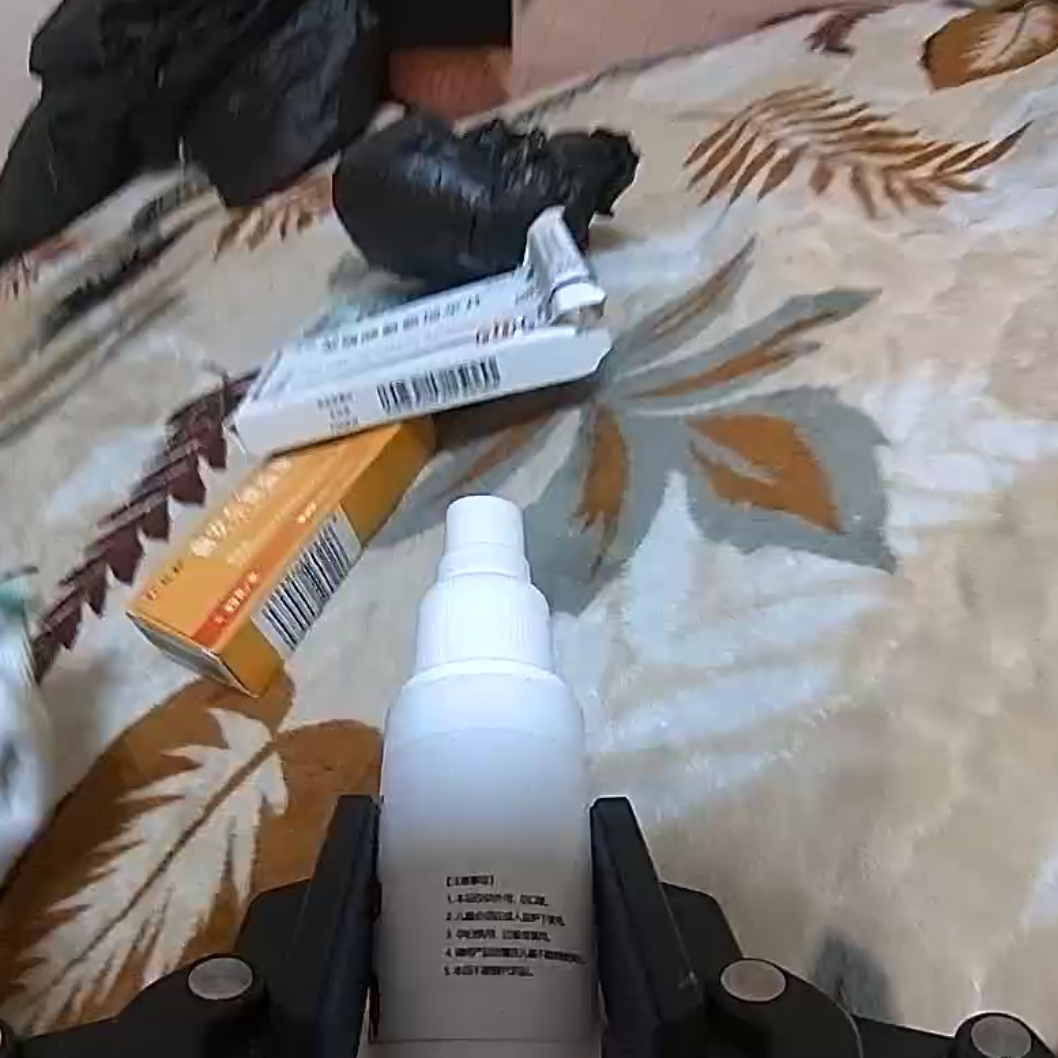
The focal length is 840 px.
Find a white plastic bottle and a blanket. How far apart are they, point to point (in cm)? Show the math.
White plastic bottle: at (484, 821), depth ≈ 10.2 cm
Blanket: at (1035, 617), depth ≈ 14.4 cm
Difference across the image ≈ 11.6 cm
Depth difference = 14.4 − 10.2 = 4.2 cm
Distance = √(difference across the image² + depth difference²) = √(11.6² + 4.2²) = 12.3 cm
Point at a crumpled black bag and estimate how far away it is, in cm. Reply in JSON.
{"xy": [477, 188], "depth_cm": 24.7}
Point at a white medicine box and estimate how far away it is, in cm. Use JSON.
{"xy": [422, 372], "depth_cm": 23.6}
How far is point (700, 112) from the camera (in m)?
0.361
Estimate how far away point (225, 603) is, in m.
0.222
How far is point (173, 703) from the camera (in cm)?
24.1
